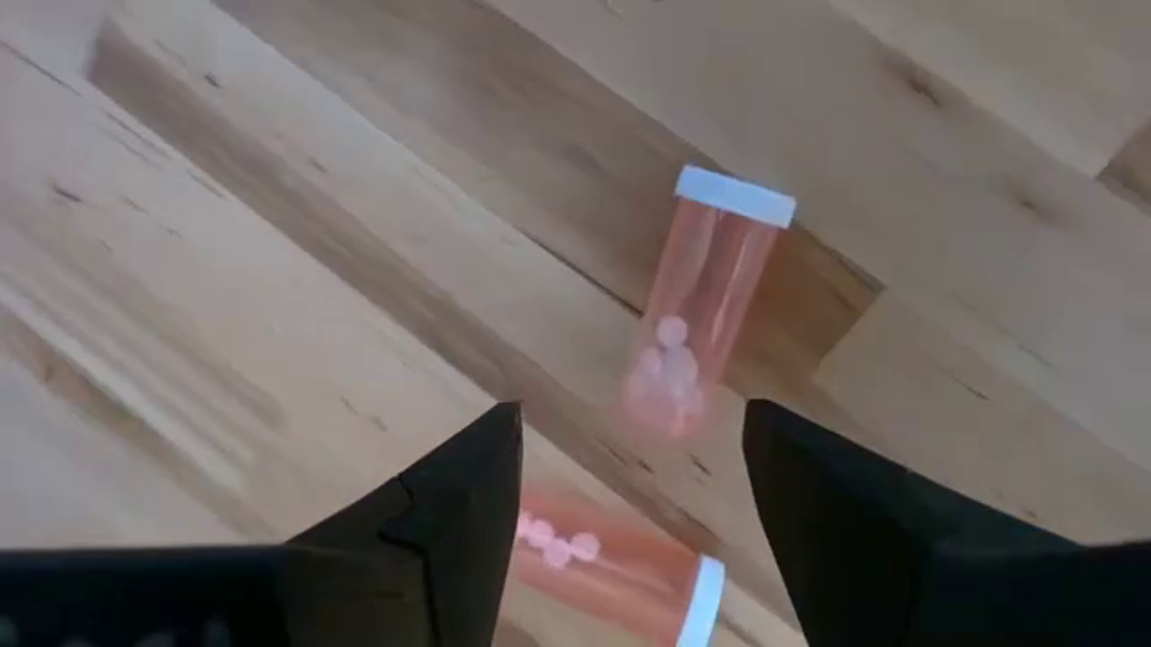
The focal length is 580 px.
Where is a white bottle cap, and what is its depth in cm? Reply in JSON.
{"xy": [713, 189], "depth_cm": 13.3}
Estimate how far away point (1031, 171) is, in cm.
13.0
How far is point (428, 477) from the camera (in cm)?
7.3
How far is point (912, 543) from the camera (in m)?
0.060
